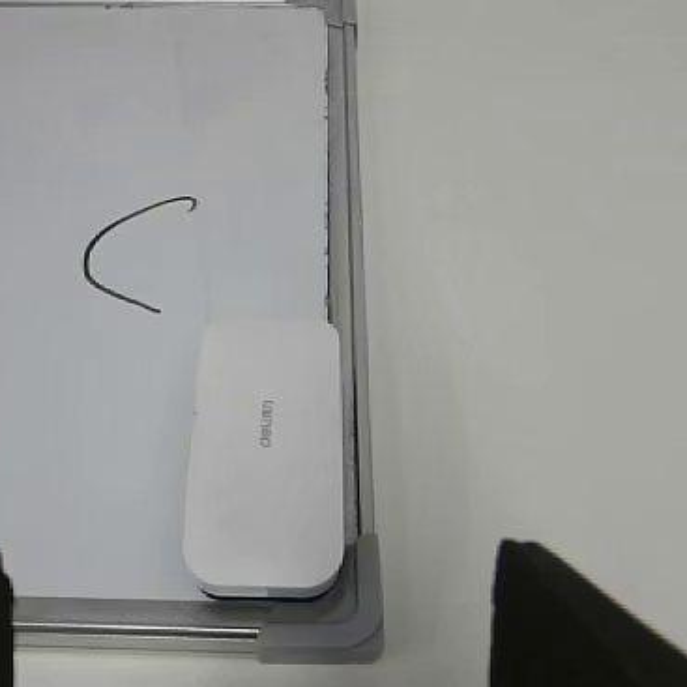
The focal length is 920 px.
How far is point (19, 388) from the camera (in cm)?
41.8
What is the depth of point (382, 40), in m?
0.571
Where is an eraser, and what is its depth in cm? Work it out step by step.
Pixel: (263, 455)
Edge pixels: (190, 454), (347, 462)
Size in the image = √((347 − 190)² + (462 − 454)²) = 157 px
Actual size ≈ 6.3 cm
Depth = focal length × actual size / size in the image = 920 × 6.3 / 157 = 36.9 cm
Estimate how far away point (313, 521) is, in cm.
34.8
